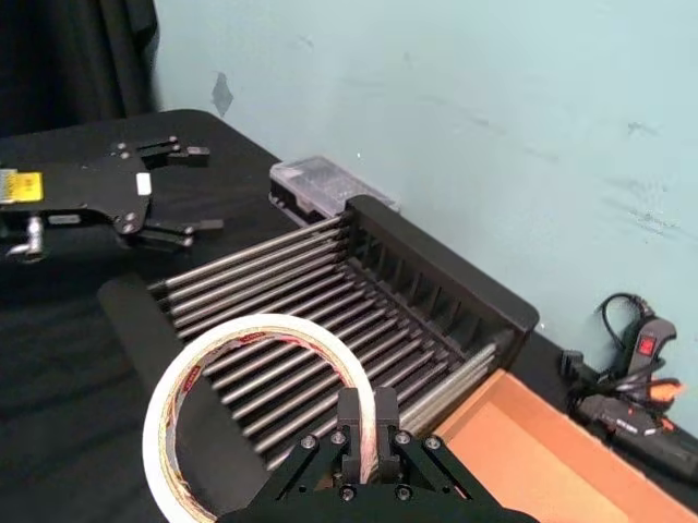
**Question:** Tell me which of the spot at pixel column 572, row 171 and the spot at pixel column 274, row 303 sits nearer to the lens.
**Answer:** the spot at pixel column 572, row 171

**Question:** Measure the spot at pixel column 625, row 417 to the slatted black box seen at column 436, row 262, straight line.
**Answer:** 197 mm

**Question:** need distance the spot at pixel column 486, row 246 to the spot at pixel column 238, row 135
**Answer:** 484 mm

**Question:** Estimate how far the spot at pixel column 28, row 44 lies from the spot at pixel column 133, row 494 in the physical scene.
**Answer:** 939 mm

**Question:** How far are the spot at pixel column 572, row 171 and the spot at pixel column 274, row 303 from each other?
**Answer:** 293 mm

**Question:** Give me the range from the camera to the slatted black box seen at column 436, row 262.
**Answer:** 376 mm

